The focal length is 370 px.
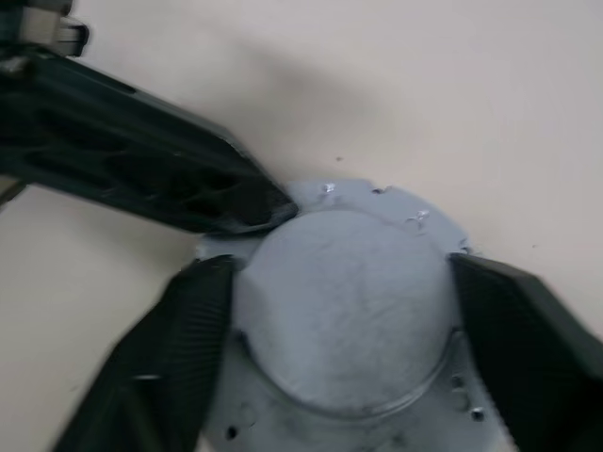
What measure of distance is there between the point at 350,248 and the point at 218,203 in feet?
0.118

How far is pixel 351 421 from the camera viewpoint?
0.257 ft

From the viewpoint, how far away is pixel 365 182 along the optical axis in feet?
0.373

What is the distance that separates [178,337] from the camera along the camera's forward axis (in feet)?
0.207

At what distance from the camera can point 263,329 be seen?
87 mm

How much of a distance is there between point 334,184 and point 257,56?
0.383ft

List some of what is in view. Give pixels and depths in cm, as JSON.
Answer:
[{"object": "lid", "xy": [353, 301], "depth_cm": 8.9}]

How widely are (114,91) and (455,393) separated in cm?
9.8

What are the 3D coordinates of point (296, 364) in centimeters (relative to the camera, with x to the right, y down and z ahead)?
(0.0, 3.0, 8.2)

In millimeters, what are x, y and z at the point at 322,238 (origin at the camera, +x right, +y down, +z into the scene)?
(6, 3, 98)

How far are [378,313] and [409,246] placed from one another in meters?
0.021

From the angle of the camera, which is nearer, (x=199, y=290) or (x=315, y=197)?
(x=199, y=290)

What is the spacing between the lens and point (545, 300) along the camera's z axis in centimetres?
6.7

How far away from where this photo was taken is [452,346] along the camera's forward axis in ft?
0.283

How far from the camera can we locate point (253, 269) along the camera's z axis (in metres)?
0.095

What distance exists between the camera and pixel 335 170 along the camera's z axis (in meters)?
0.160

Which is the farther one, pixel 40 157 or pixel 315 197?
pixel 315 197
